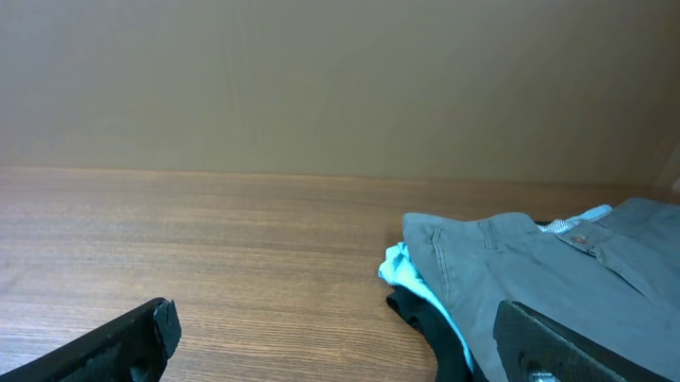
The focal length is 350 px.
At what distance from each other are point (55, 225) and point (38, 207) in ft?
0.270

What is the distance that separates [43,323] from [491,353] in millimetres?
400

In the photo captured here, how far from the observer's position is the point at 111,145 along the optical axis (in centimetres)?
63.7

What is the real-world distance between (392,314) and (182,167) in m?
0.490

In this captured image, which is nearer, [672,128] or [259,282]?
[259,282]

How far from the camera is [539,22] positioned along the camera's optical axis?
0.486 m

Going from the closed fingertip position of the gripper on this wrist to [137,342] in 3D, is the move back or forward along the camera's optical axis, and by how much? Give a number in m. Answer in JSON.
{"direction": "back", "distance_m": 0.017}

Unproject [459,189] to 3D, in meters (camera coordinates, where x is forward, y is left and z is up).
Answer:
(0.583, -0.208, 0.000)

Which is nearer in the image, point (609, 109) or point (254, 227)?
point (254, 227)

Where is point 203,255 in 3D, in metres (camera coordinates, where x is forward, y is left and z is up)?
(0.419, 0.163, -0.080)

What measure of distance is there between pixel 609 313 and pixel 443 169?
1.093ft

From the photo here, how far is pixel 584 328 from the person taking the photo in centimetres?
30.0

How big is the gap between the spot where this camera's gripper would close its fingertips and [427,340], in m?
0.240

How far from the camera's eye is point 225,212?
51.2 cm

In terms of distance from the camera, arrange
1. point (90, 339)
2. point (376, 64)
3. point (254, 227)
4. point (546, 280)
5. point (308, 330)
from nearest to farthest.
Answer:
point (90, 339)
point (308, 330)
point (546, 280)
point (254, 227)
point (376, 64)

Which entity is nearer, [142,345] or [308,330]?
[142,345]

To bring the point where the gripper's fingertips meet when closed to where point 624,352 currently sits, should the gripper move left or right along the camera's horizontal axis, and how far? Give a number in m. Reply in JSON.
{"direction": "right", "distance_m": 0.236}

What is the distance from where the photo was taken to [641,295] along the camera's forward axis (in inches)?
13.12

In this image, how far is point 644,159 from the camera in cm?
56.7

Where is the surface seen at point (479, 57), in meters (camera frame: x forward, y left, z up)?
(0.514, -0.214, 0.198)

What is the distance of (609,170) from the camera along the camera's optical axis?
581mm

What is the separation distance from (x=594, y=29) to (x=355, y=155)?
0.392 metres

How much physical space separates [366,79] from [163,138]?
37.8cm

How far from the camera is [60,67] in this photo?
575 millimetres

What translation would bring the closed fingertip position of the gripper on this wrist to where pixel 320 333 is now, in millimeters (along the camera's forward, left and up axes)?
(221, 15, -98)

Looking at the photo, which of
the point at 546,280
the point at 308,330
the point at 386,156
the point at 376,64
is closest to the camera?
the point at 308,330

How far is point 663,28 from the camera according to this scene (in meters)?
0.477
